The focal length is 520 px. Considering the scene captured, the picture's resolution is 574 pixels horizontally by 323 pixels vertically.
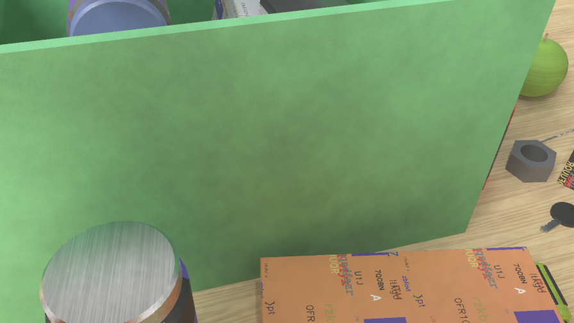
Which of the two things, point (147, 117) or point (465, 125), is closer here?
point (147, 117)

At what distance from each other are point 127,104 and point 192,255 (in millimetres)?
138

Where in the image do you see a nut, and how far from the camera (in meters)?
[529,167], 0.479 meters

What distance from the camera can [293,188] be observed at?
13.75 inches

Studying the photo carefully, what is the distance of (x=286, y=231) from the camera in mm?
379

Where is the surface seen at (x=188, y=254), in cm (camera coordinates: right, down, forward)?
(-7.0, 6.6, 36.6)

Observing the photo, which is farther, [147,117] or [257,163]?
[257,163]

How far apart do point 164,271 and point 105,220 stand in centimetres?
9.9

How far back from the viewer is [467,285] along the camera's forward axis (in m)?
0.36

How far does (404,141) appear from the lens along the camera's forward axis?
34.8 centimetres

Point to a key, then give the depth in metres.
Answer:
(560,216), 0.456 metres

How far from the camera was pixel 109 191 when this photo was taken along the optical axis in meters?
0.31

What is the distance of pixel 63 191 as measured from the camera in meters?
0.30

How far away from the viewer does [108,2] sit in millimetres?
348

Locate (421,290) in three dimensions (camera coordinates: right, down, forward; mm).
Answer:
(92, 89, 356)

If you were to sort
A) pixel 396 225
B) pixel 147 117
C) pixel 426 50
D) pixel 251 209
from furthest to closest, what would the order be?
pixel 396 225 → pixel 251 209 → pixel 426 50 → pixel 147 117

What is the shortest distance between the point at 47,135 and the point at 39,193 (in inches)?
1.70

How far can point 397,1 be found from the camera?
0.28 meters

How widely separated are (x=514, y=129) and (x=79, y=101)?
0.45 m
